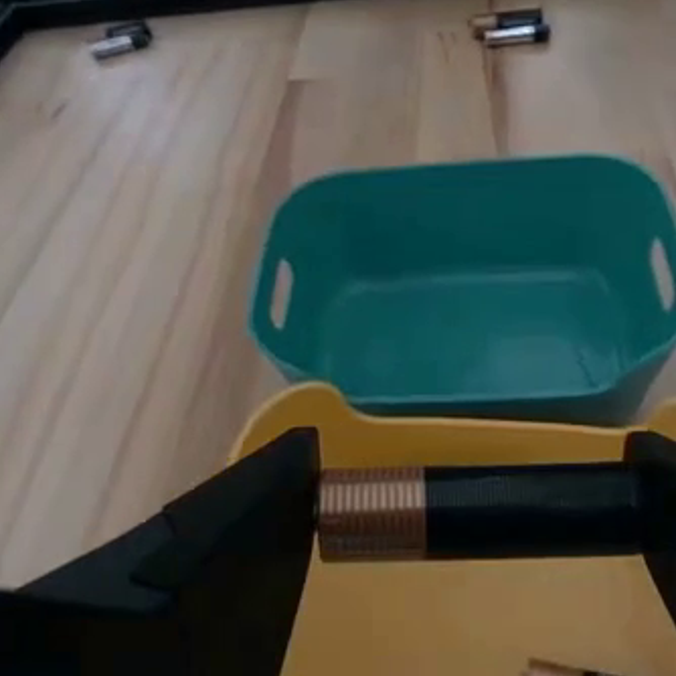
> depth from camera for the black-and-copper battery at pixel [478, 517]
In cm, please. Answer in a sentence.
Seen from the camera, the black-and-copper battery at pixel [478, 517] lies at a depth of 9.5 cm.
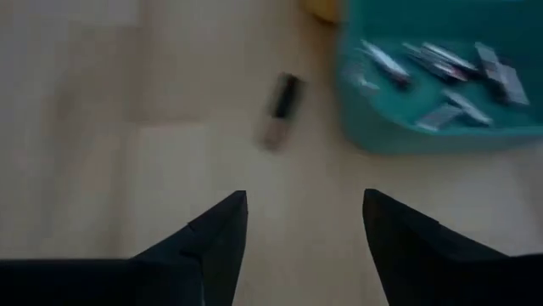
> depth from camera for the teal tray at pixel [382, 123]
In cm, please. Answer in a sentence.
Seen from the camera, the teal tray at pixel [382, 123] lies at a depth of 13.0 cm.
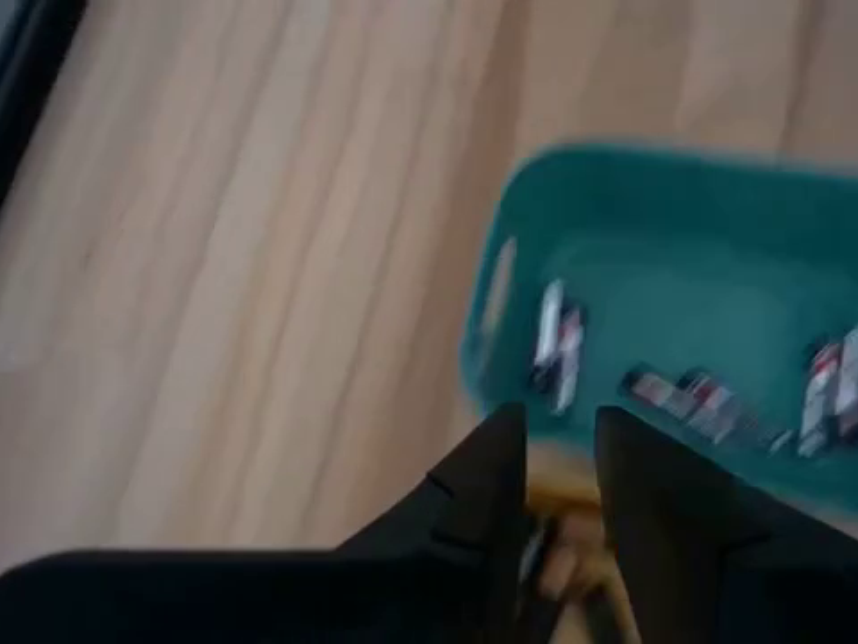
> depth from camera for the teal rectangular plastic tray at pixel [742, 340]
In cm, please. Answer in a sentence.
Seen from the camera, the teal rectangular plastic tray at pixel [742, 340] lies at a depth of 22.9 cm.
